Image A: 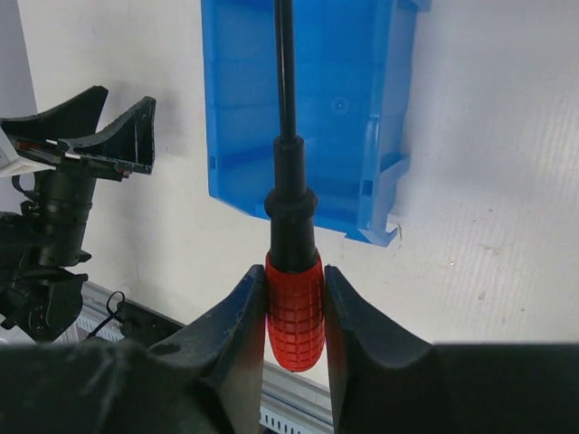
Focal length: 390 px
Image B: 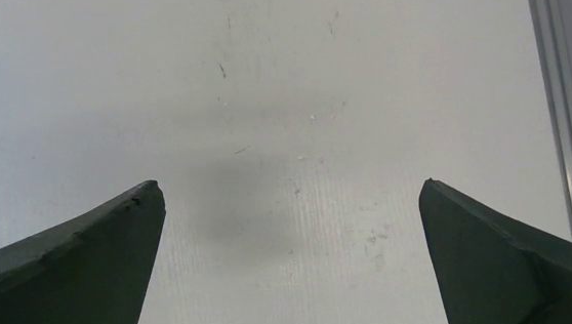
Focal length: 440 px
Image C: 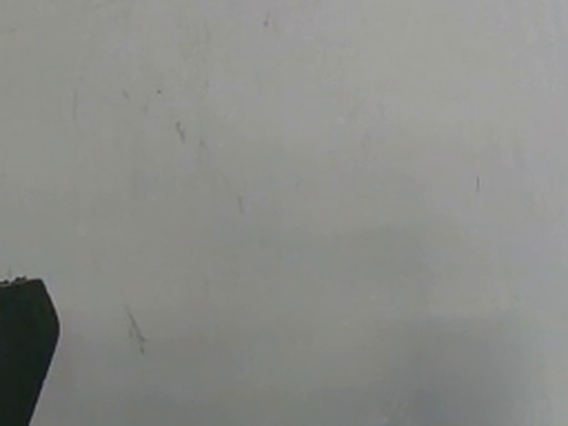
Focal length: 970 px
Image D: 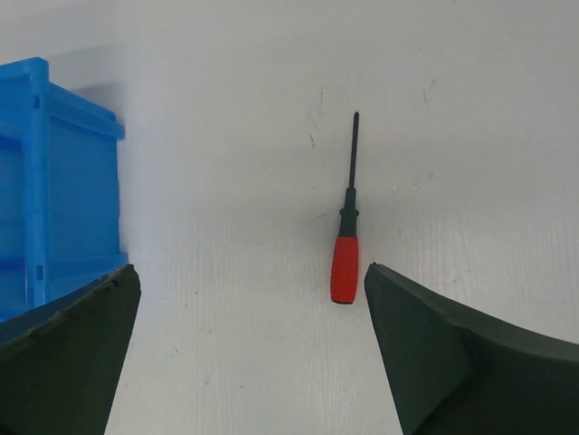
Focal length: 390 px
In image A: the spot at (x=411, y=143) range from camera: 36.0 centimetres
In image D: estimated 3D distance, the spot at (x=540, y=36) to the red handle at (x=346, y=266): 23.5 centimetres
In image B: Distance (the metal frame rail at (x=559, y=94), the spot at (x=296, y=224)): 27.2 centimetres
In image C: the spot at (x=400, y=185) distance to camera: 20.3 centimetres
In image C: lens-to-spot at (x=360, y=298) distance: 19.8 centimetres
